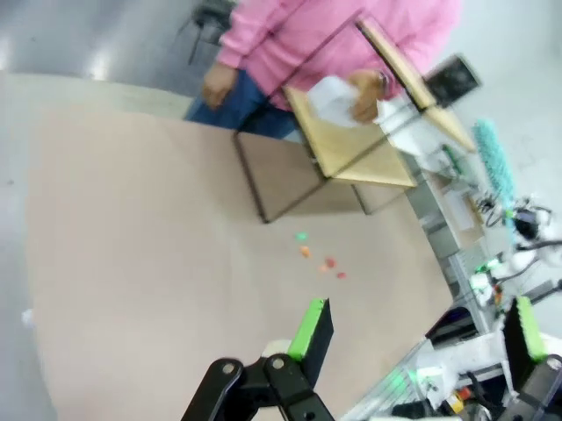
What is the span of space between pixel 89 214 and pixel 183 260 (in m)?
0.18

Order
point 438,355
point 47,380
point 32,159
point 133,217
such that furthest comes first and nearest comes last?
point 438,355 > point 133,217 > point 32,159 > point 47,380

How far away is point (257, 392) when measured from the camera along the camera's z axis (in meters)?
0.10

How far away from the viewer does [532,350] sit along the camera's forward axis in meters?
0.09

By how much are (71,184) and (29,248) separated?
133 millimetres

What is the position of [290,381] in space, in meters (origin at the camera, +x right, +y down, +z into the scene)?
(0.001, 0.048, 0.091)

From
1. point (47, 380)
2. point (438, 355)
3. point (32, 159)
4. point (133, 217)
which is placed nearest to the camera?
point (47, 380)

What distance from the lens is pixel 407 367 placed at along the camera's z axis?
81.0cm

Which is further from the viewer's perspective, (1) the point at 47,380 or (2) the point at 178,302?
(2) the point at 178,302

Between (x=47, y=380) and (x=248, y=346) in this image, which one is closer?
(x=47, y=380)

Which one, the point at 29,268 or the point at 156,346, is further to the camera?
the point at 156,346

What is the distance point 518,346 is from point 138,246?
0.49 m

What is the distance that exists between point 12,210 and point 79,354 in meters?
0.98

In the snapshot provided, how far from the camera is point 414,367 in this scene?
822mm

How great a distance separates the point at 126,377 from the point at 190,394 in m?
0.10

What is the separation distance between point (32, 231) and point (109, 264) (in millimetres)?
123

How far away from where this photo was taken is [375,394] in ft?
2.32

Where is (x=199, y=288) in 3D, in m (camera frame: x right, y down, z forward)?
(-0.150, 0.106, 0.522)

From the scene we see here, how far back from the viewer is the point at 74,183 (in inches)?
15.80

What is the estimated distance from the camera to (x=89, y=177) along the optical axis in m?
0.43

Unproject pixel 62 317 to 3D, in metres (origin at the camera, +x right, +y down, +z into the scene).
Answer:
(-0.269, 0.108, 0.302)

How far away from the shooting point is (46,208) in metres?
0.35

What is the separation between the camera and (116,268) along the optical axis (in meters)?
0.41
